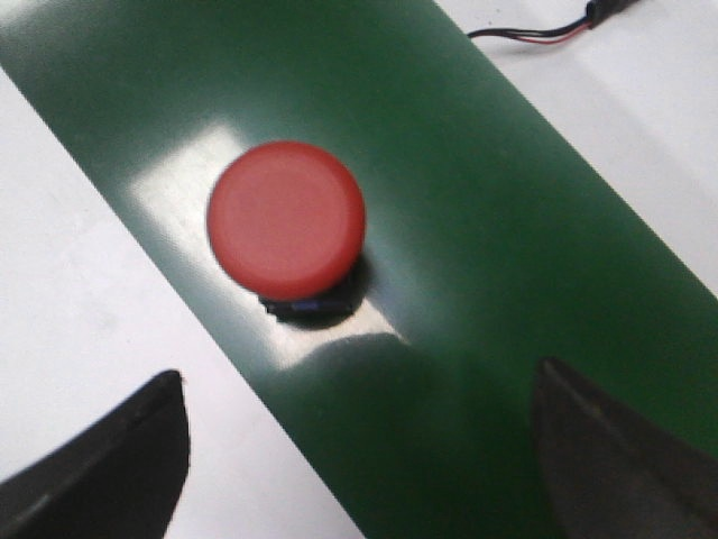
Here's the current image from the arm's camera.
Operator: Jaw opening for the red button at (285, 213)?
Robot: Probably around 3.6 centimetres.
